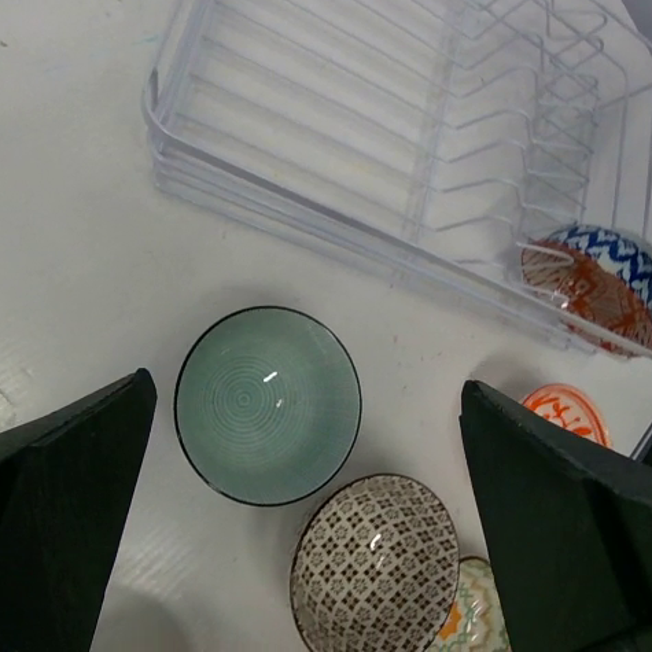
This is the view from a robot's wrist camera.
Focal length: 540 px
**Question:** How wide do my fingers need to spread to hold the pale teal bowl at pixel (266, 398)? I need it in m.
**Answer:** about 0.110 meters

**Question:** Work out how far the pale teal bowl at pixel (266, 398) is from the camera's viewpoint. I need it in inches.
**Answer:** about 13.5 inches

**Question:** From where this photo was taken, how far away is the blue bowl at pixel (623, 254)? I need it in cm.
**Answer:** about 35.7 centimeters

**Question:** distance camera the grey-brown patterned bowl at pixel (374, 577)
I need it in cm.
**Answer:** about 34.2 centimeters

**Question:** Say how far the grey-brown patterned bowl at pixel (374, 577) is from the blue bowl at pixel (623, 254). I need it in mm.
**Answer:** about 268 millimeters

